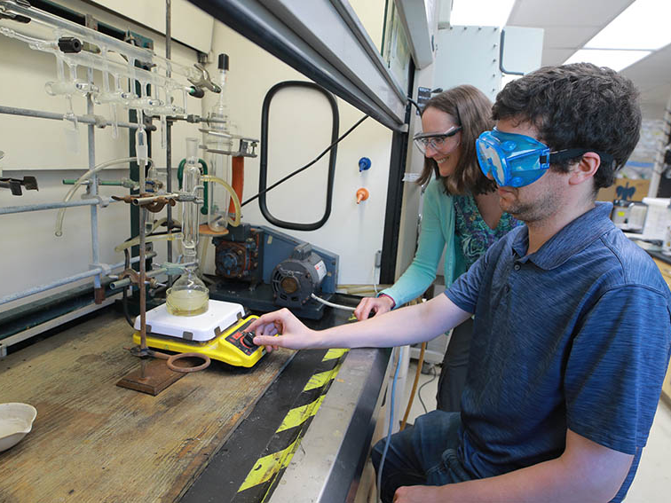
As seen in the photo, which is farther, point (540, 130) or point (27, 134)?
point (27, 134)

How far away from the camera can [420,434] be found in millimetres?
1140

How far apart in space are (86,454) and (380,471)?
2.37ft

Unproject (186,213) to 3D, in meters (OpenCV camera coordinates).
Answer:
(-0.45, -0.12, 1.26)

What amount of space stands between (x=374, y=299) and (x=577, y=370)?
0.73m

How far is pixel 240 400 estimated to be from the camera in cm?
98

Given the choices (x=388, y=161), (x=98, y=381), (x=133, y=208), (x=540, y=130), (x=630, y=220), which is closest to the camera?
(x=540, y=130)

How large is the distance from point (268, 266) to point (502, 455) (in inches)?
47.4

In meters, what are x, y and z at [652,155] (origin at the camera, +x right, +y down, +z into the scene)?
(4.68, -1.41, 6.12)

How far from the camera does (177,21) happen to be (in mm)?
1717

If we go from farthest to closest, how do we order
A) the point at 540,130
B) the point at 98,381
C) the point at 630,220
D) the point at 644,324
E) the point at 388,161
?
the point at 630,220
the point at 388,161
the point at 98,381
the point at 540,130
the point at 644,324

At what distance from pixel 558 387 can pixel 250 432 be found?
1.99 ft

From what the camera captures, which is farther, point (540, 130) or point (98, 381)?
point (98, 381)

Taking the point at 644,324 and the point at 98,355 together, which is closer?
the point at 644,324

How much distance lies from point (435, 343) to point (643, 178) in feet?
17.5

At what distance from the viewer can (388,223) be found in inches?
83.7

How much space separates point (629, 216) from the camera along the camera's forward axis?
4222 millimetres

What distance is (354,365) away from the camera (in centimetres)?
105

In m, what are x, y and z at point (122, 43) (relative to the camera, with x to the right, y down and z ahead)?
(-0.51, -0.50, 1.00)

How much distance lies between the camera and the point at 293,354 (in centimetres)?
122

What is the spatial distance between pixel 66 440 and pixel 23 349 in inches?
19.4

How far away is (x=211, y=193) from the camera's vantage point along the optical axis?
1.91 m

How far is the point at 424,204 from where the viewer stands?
153 centimetres
